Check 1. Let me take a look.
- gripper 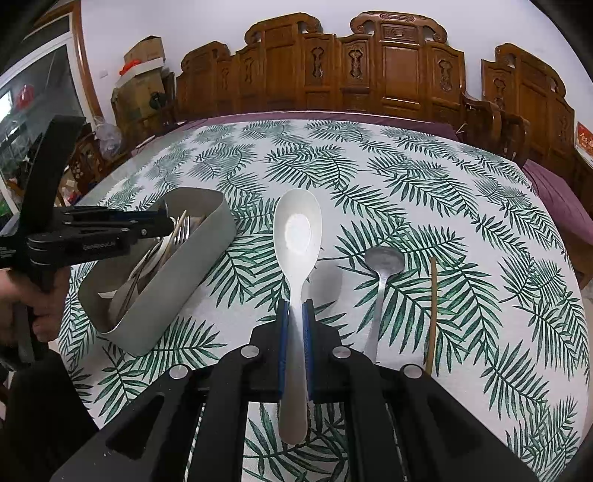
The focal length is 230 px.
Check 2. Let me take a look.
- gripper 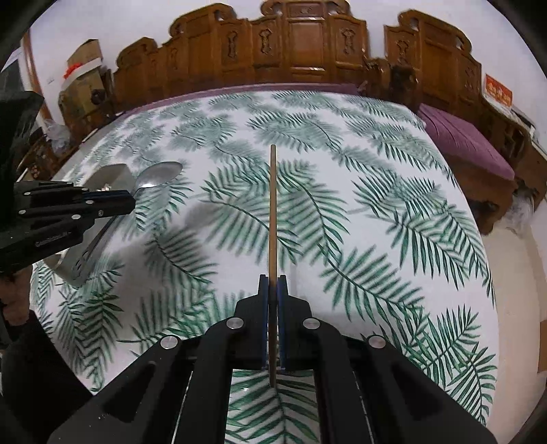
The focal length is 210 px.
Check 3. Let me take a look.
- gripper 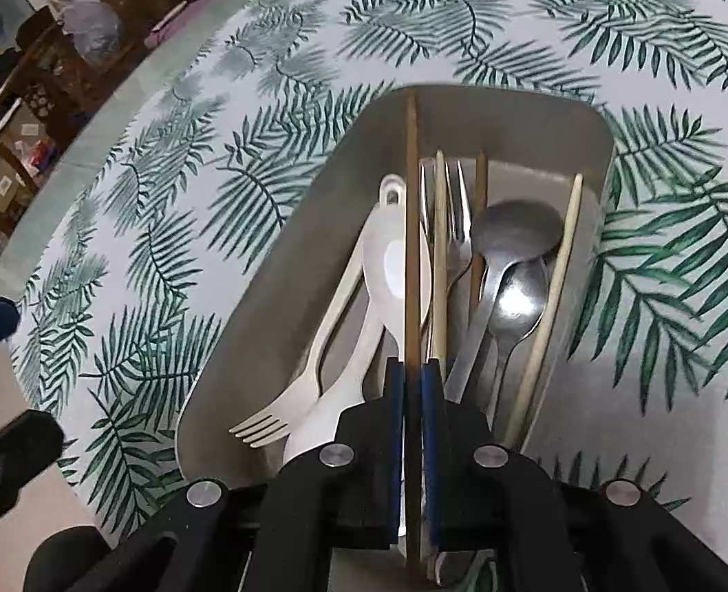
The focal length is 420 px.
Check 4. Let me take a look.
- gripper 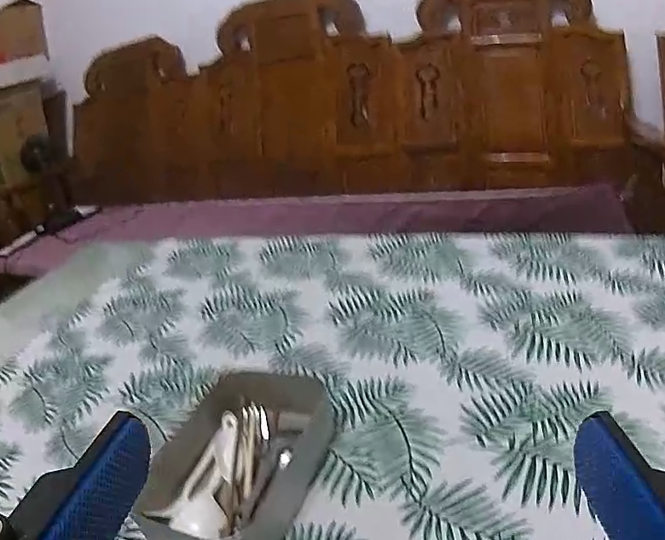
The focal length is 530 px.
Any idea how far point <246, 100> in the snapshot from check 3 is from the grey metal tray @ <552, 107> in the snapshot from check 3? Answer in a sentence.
It's about 0.306 m.
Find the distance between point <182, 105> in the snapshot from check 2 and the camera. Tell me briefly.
0.606 m.
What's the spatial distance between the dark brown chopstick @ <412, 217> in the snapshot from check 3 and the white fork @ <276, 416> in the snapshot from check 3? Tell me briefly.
Somewhere around 0.110 m.
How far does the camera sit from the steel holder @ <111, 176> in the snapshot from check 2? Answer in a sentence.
The camera is 0.306 m from the steel holder @ <111, 176> in the snapshot from check 2.
